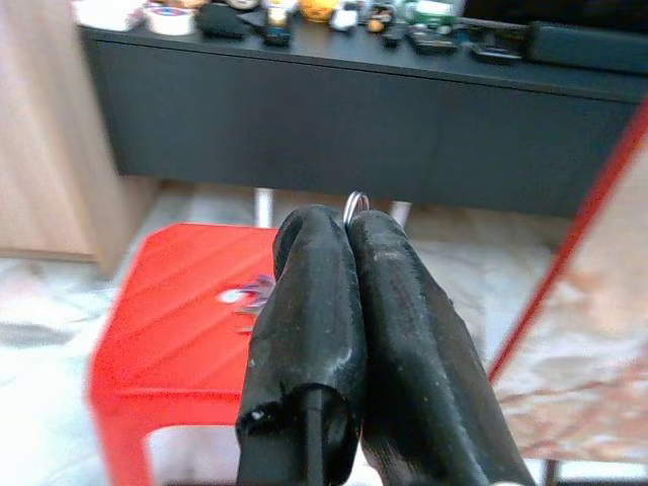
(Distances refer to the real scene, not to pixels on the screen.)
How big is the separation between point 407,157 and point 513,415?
2.104ft

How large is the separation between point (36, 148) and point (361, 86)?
676mm

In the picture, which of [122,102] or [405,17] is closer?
[122,102]

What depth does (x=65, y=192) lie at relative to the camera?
34.73 inches

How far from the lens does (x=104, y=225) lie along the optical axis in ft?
3.30

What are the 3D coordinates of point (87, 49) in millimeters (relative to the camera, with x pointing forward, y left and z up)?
(852, 491, 385)

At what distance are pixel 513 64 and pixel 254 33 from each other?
1.994 feet

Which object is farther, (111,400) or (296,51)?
(296,51)

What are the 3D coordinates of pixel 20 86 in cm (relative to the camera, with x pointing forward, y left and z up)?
(73.3, 54.1, 26.3)

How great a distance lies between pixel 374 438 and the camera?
0.06m

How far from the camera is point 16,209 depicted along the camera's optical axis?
0.91 m

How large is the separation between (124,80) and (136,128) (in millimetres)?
111

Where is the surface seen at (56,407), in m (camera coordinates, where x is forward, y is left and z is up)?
(0.815, 0.535, -0.348)

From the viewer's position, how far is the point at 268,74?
2.886 feet

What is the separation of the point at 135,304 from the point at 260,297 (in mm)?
141

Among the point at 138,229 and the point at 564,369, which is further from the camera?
the point at 138,229

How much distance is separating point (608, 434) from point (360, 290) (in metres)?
0.66

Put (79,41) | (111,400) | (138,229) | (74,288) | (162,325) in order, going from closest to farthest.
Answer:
(111,400) < (162,325) < (79,41) < (74,288) < (138,229)

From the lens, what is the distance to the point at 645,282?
1.200ft

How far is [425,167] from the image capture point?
1.02 m

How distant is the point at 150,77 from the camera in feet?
2.91

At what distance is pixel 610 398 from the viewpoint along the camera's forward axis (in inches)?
19.25

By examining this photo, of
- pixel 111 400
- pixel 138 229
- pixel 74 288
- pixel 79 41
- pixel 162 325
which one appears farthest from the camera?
pixel 138 229
